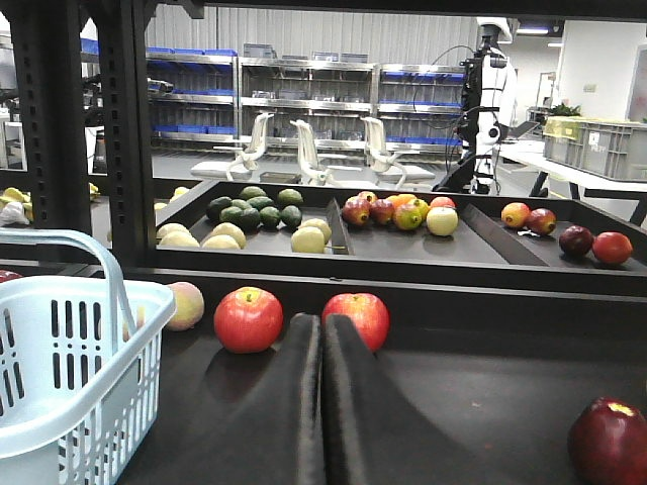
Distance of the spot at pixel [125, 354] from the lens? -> Looks like 41.8 cm.
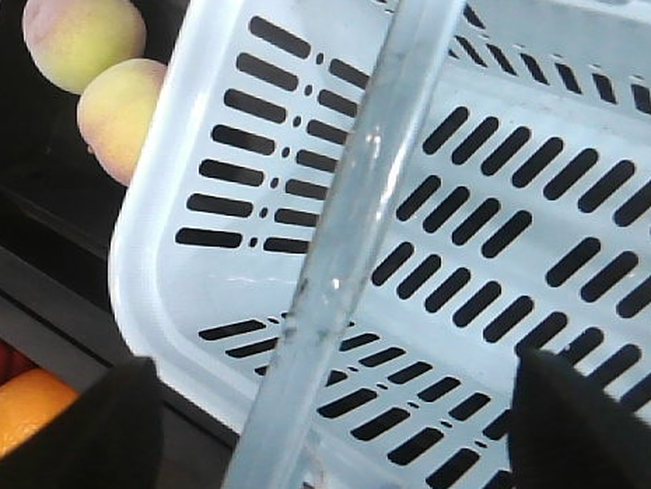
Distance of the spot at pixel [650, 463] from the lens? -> Looks like 8.3 cm.
